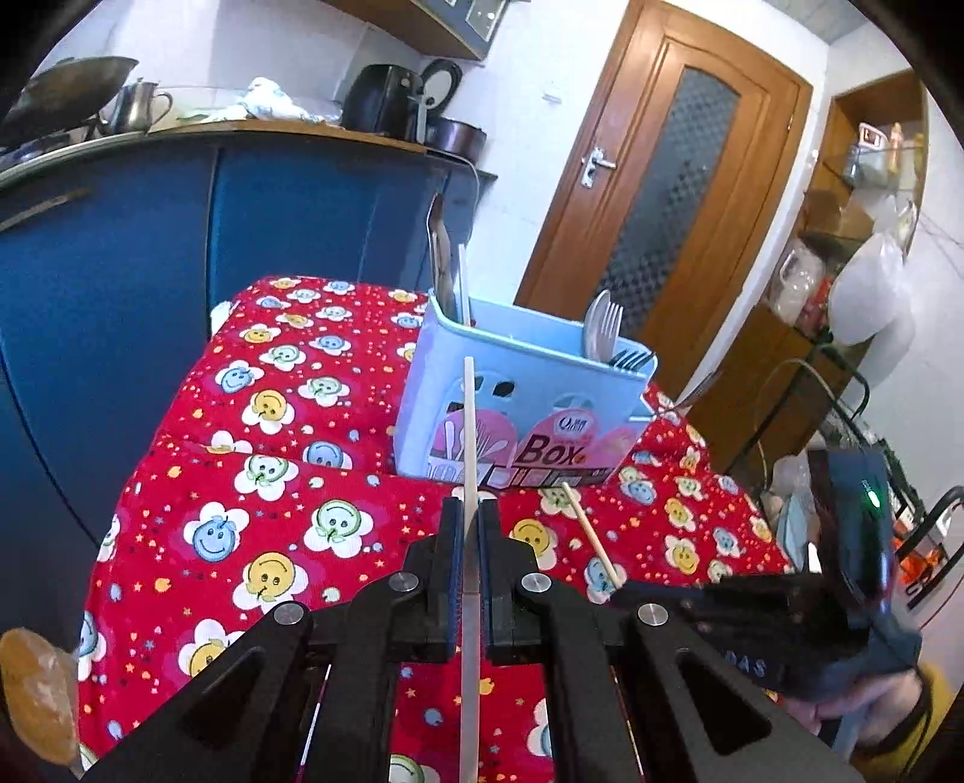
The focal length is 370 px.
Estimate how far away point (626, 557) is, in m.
0.241
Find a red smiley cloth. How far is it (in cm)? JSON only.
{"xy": [219, 533], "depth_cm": 16.3}
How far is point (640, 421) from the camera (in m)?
0.267
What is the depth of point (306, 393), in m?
0.272
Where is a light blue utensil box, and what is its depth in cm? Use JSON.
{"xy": [557, 417], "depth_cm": 23.1}
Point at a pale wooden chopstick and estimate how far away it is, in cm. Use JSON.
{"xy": [580, 515], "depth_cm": 25.7}
